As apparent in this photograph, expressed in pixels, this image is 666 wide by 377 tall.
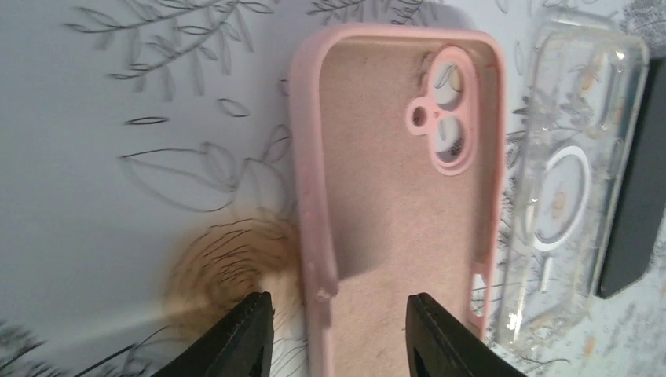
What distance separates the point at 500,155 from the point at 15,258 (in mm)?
140

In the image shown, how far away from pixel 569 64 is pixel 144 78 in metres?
0.170

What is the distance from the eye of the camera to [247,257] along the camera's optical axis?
0.303ft

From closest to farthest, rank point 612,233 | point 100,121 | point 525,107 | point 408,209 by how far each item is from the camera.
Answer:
point 100,121
point 408,209
point 525,107
point 612,233

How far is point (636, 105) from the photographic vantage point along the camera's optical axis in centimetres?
19.3

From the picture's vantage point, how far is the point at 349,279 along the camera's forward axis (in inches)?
4.38

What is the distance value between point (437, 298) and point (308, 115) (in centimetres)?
9.6

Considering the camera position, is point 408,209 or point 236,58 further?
point 408,209

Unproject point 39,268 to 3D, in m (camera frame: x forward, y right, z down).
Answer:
(0.069, -0.061, 0.017)

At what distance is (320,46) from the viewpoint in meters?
0.079

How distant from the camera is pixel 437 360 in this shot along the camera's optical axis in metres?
0.070

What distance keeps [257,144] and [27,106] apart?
4.5cm

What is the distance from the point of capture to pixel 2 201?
6.4cm

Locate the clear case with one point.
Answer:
[558,188]

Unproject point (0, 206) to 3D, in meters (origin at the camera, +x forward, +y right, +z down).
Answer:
(0.065, -0.064, 0.004)

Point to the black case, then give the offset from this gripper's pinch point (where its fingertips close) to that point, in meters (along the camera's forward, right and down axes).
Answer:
(636, 212), offset (0.115, 0.187, -0.019)

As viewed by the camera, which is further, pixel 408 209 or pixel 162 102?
pixel 408 209

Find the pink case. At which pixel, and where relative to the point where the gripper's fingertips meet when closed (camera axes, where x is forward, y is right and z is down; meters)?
(393, 196), offset (0.018, 0.018, -0.031)

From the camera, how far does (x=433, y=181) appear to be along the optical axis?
121 millimetres

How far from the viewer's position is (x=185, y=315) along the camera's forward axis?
0.087 metres
